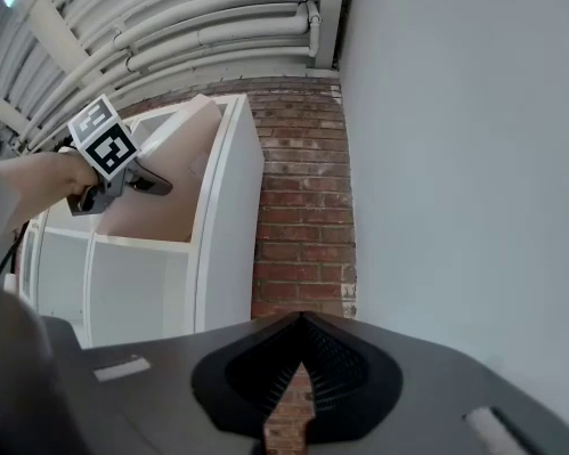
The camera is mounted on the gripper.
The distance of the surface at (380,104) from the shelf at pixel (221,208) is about 0.424 m.
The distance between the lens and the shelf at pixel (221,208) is 0.281 m.
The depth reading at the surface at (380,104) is 0.323 m.
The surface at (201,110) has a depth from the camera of 0.274 m.
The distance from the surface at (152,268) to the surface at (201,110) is 0.419 m.
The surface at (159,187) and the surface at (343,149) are 0.609 m apart.
